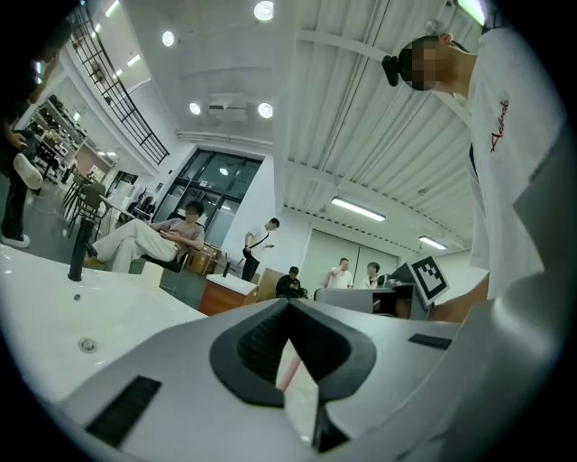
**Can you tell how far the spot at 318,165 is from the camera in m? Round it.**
2.2m

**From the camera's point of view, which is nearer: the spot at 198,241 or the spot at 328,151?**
the spot at 198,241

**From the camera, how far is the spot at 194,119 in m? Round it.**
4.2m

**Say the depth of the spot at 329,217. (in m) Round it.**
3.9m

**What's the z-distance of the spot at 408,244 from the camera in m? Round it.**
3.7m

